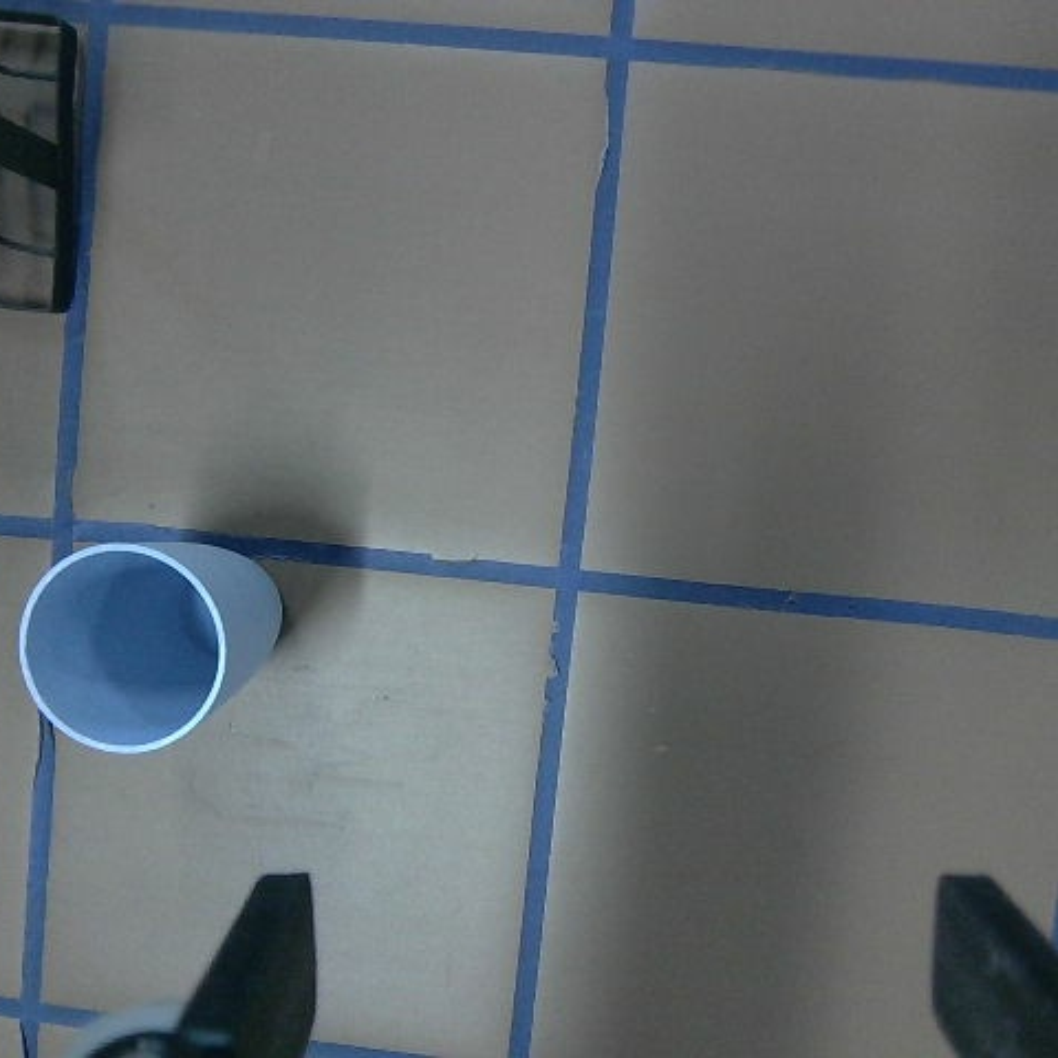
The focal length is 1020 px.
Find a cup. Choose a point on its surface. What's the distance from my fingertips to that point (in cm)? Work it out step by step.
Where the fingertips would meet: pixel (616, 898), depth ≈ 16.0 cm
Cup: pixel (142, 638), depth ≈ 45.3 cm
Forward = object depth − fingertip depth = 45.3 − 16.0 = 29.3 cm
Right of the fingertips ≈ -18.9 cm
Down from the fingertips ≈ -0.9 cm
Distance = √(forward² + right² + down²) = √(29.3² + (-18.9)² + (-0.9)²) = 34.9 cm
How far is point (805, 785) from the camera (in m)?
0.467
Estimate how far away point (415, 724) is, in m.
0.477
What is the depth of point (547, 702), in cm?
47.3
